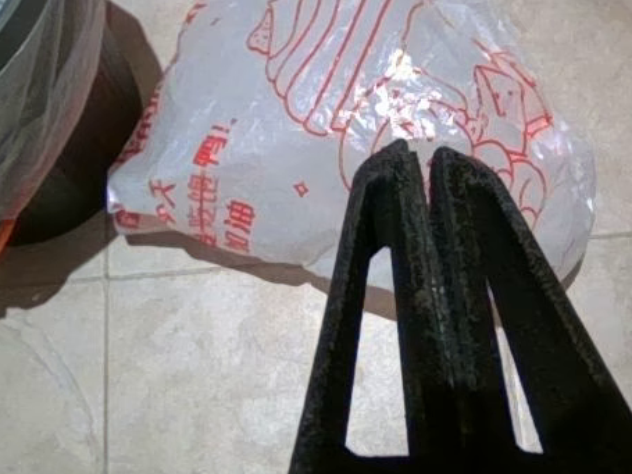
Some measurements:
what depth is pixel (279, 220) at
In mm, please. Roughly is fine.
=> 610 millimetres
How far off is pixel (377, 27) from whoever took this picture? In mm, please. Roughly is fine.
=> 579 millimetres
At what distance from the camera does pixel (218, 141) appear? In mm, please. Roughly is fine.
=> 605 millimetres
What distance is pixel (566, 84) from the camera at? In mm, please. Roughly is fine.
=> 723 millimetres
